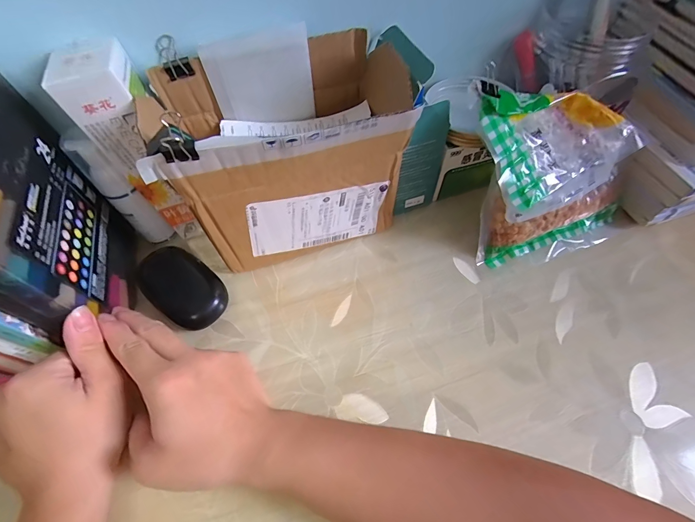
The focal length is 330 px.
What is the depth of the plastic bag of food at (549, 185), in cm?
31.1
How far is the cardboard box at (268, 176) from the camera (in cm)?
30.2
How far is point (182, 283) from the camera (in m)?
0.30
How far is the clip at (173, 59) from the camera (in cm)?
24.8
